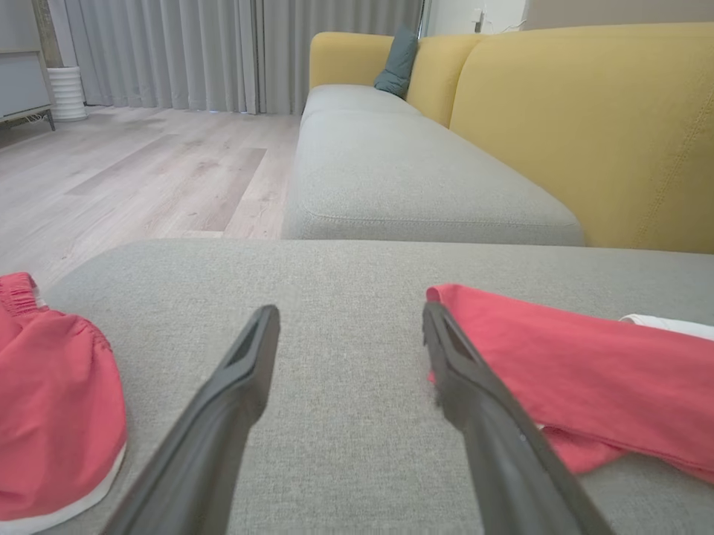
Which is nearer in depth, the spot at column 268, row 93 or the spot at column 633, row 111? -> spot at column 633, row 111
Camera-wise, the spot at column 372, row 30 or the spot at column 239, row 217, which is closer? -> spot at column 239, row 217
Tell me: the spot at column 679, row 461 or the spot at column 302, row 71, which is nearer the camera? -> spot at column 679, row 461
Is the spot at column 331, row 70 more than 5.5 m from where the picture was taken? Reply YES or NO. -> NO
